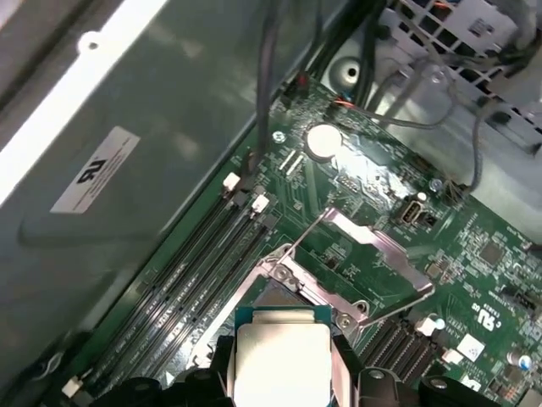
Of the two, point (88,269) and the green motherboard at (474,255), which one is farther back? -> Farther: the green motherboard at (474,255)
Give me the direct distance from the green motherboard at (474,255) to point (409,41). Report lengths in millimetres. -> Roughly 144 millimetres in a straight line.
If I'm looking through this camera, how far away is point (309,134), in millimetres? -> 203 millimetres or so.
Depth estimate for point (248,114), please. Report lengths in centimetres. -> 19.2 centimetres.
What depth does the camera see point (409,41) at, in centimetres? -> The camera is 21.8 centimetres from point (409,41).
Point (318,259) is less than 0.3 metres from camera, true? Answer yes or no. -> yes
